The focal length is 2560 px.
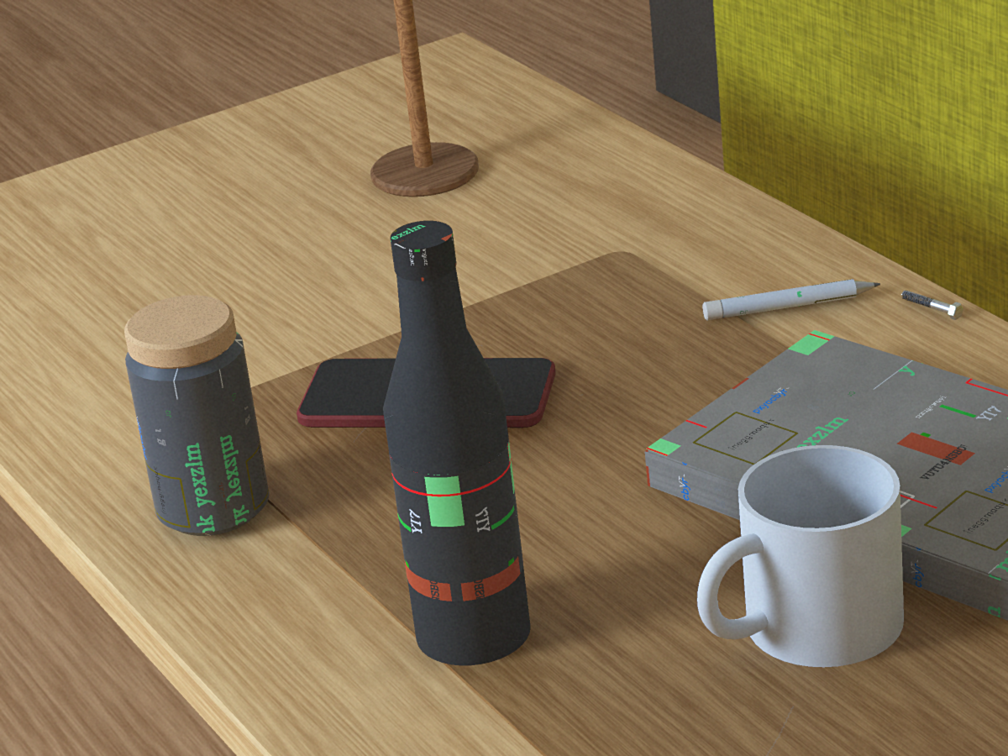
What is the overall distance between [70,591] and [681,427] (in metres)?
1.592

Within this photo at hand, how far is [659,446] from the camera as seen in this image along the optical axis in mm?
1427

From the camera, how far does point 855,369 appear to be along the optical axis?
1479 mm

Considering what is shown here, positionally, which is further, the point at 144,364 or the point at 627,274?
the point at 627,274

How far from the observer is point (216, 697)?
1.308m

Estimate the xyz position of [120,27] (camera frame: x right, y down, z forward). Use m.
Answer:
(-0.664, -0.607, 4.434)

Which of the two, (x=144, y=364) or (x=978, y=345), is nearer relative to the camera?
(x=144, y=364)

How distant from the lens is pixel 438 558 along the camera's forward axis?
1275 mm

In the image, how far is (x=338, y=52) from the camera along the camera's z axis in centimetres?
423.2

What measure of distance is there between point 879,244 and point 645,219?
429mm

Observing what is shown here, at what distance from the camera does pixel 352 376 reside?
1.563 meters

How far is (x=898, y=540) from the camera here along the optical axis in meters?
1.266

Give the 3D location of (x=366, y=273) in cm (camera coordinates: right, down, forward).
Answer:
(-9.1, -7.0, 170.6)

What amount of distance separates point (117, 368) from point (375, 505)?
260mm

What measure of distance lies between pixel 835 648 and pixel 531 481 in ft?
0.817

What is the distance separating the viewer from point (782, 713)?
124.5 cm

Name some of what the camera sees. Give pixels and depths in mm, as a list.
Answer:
- mug (815, 570): 1246 mm
- jar (196, 415): 1393 mm

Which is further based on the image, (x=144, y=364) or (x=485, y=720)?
(x=144, y=364)
